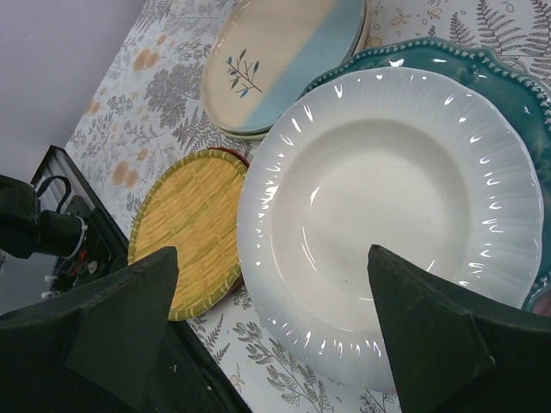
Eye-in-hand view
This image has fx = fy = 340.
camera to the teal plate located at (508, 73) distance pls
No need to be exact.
18 cm
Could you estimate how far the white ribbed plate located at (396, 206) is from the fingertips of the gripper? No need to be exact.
10 cm
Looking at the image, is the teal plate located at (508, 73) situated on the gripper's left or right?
right
